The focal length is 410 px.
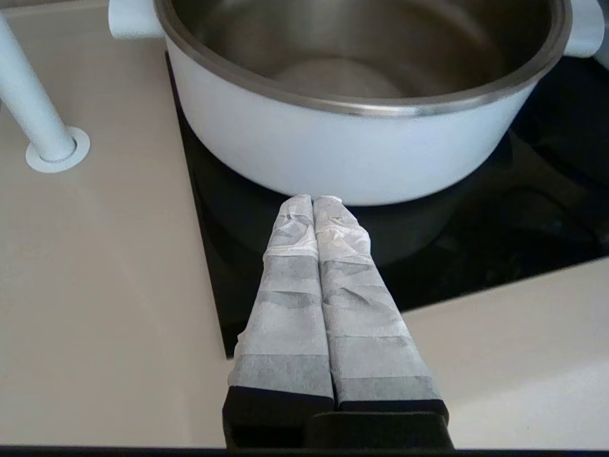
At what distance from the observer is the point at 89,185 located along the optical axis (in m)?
0.342

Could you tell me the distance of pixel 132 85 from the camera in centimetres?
42.1

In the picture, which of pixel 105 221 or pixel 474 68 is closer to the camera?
pixel 105 221

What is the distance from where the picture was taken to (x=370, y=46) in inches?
18.89

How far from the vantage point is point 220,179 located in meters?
0.358

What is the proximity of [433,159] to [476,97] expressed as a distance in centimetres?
5.4

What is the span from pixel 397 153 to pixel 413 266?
0.089 meters

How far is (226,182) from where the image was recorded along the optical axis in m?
0.357

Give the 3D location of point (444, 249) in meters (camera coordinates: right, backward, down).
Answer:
(0.113, -0.341, 0.017)

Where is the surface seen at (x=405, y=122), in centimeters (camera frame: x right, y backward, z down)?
(6.7, -28.2, -7.1)

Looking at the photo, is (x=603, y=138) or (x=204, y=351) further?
(x=603, y=138)

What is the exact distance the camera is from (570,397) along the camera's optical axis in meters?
0.286

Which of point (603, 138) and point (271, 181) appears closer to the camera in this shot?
point (271, 181)

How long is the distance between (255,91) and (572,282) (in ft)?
0.933

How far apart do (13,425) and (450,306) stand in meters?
0.303

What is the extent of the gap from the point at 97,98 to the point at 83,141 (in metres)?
0.065

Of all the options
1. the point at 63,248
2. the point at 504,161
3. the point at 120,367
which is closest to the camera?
the point at 120,367

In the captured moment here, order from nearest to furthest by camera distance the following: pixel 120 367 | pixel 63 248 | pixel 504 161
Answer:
pixel 120 367 → pixel 63 248 → pixel 504 161

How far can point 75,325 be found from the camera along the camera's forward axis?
27.4cm

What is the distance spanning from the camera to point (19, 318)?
0.272 metres

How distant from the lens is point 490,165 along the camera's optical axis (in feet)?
1.298

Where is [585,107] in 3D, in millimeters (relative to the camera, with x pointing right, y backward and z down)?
(297, -455, -128)

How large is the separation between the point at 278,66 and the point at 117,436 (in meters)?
0.385
